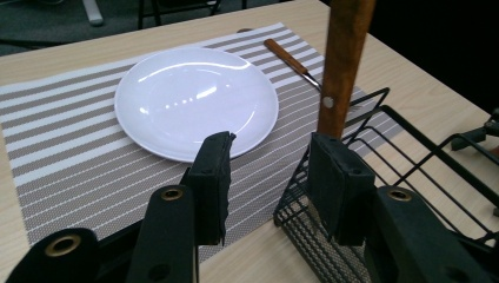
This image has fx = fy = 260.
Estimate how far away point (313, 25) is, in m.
0.51
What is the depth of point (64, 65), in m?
0.34
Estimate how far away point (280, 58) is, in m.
0.42
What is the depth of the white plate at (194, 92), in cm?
31.3
